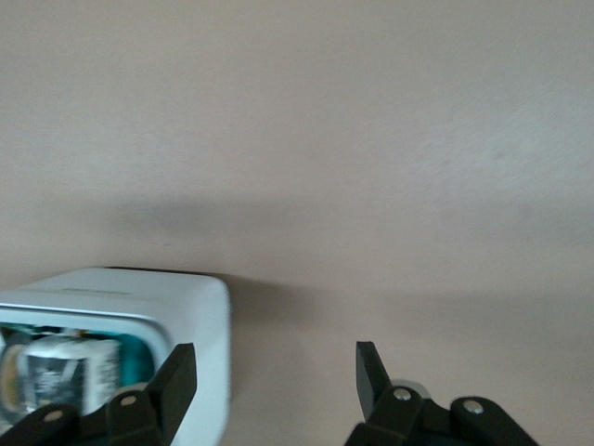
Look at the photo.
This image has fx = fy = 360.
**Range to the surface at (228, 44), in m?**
Around 0.290 m.

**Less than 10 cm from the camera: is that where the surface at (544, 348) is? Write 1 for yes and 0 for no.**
0

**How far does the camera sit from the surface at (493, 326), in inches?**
That's 11.3 in.

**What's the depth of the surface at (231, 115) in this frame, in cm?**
The surface at (231, 115) sits about 29.6 cm away.

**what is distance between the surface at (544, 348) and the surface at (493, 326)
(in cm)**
It's about 4.3 cm.

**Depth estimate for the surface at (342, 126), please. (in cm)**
The depth is 28.6 cm.

